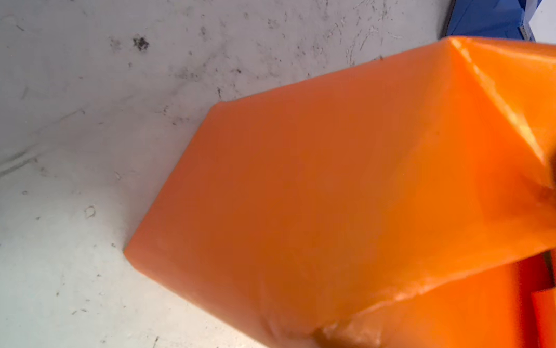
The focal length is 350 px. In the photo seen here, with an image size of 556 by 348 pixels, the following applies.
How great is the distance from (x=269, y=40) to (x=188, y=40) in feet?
0.157

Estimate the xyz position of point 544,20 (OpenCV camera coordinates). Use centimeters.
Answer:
(39.3, -21.4, 47.5)

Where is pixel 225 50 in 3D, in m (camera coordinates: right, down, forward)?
(-0.025, -0.060, 0.199)

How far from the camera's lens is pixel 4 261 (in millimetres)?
149

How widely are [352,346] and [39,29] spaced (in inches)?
6.32

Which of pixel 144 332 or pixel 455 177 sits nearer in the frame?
pixel 455 177

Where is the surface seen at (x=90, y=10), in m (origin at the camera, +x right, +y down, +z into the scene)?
(-0.075, -0.062, 0.167)

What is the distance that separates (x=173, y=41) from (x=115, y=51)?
1.02 inches

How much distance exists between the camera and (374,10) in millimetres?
263

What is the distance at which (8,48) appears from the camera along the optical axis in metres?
0.153

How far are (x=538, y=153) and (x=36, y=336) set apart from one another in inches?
7.61

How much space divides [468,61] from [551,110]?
0.089 ft

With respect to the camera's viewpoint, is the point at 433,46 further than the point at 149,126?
No

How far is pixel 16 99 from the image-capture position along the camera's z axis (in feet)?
0.503

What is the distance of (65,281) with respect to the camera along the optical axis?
0.159m

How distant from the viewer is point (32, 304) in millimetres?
153

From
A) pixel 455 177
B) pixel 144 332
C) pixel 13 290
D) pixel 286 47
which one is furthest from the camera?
pixel 286 47

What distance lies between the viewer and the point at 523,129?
9.1cm

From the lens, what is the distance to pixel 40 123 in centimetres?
15.7

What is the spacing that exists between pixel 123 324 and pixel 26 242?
0.050 m

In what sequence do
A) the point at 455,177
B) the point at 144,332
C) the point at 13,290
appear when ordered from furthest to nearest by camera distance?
the point at 144,332 → the point at 13,290 → the point at 455,177

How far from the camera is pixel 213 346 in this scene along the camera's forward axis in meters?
0.191
